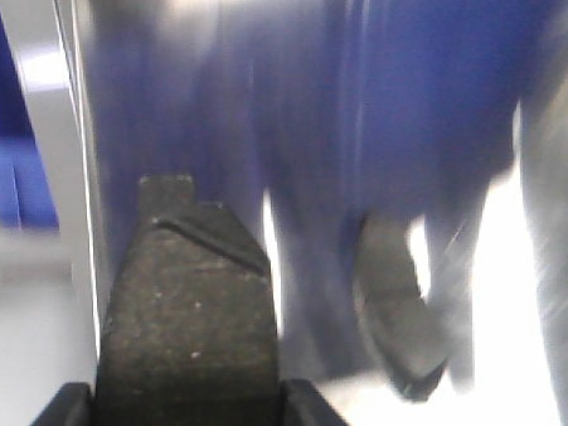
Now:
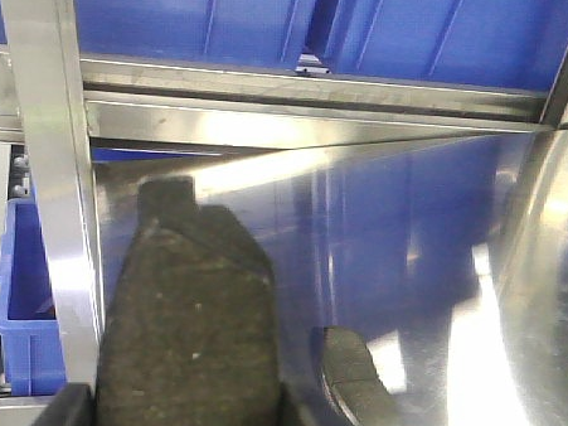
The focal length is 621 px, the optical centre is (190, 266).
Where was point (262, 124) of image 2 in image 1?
out of view
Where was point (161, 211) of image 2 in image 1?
moved
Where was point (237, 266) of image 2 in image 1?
moved
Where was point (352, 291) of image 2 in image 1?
[395, 161]
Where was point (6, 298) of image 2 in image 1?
out of view
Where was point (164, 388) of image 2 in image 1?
moved
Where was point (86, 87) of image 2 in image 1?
out of view
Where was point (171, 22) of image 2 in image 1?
out of view
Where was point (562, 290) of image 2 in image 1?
out of view
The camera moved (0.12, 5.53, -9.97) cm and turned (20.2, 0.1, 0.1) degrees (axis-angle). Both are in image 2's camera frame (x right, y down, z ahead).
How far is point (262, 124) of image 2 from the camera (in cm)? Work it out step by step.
Match in image 1: out of view, so can't triangulate
Depth by eye ~ 68.3 cm
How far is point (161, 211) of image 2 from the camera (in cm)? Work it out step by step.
Match in image 1: it moved, so can't triangulate
Depth by eye ~ 10.8 cm
